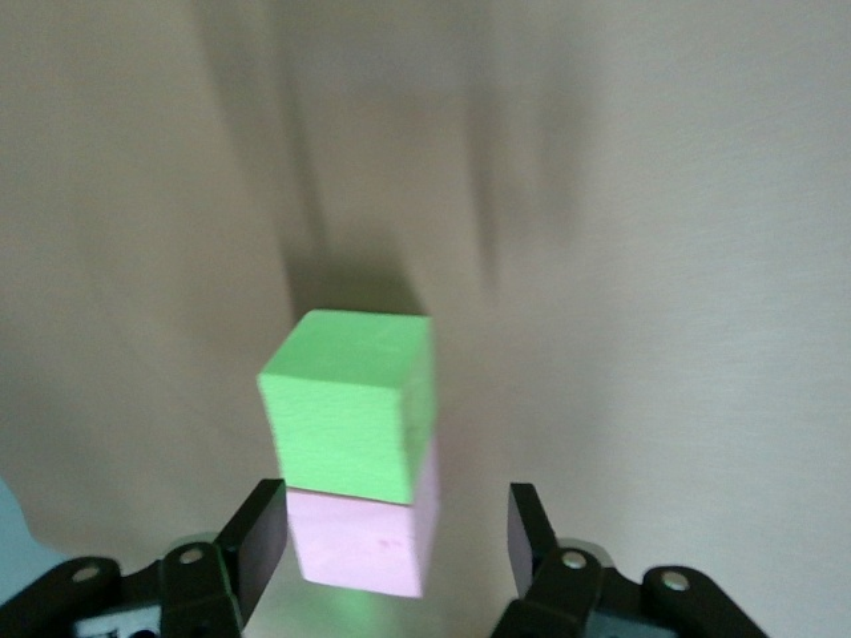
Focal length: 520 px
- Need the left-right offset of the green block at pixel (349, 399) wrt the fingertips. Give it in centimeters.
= left 2.1
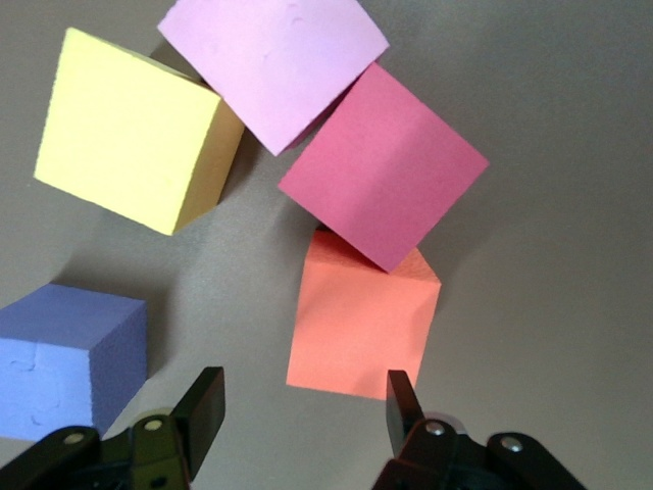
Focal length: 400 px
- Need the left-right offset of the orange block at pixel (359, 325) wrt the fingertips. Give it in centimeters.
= right 2.4
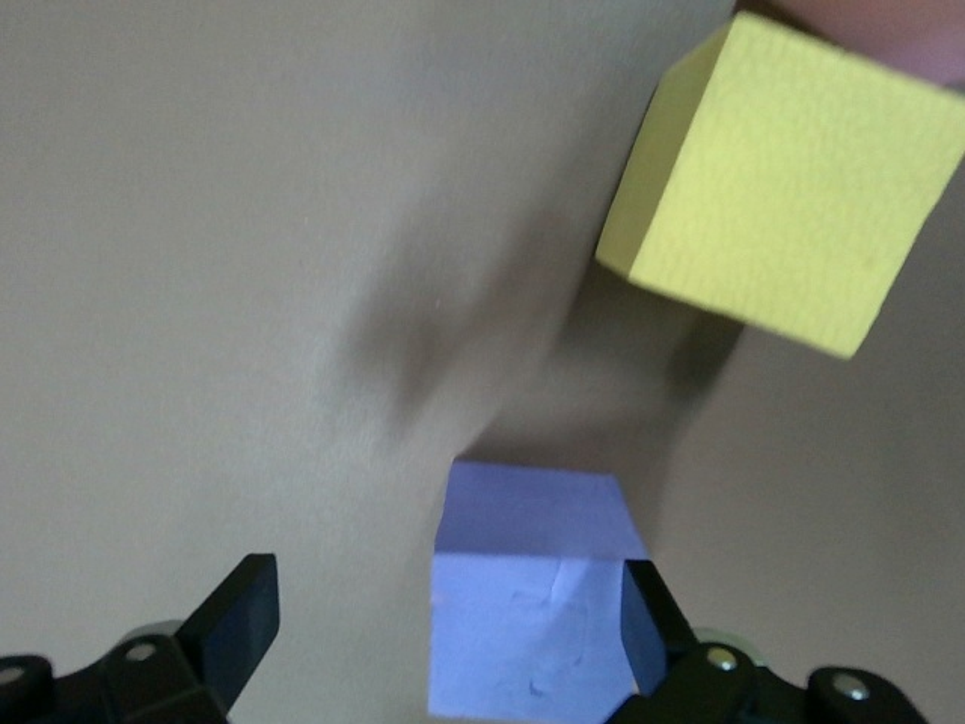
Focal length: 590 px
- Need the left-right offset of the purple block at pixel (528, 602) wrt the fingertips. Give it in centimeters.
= right 2.2
